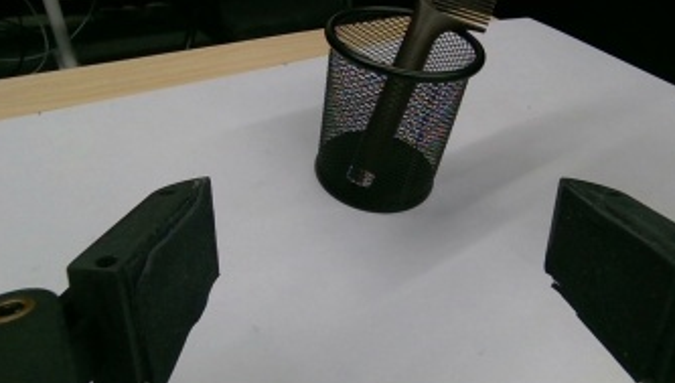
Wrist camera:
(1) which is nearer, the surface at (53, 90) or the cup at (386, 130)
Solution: the cup at (386, 130)
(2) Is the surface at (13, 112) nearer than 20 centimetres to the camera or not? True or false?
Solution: false
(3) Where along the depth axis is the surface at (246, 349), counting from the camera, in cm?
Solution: Close to 20.3 centimetres.
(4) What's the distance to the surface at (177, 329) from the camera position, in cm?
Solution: Roughly 7.8 centimetres from the viewpoint.
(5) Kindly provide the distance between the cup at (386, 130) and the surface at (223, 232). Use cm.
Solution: roughly 10.9 centimetres
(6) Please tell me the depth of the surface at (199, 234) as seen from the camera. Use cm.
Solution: Depth: 8.4 centimetres.
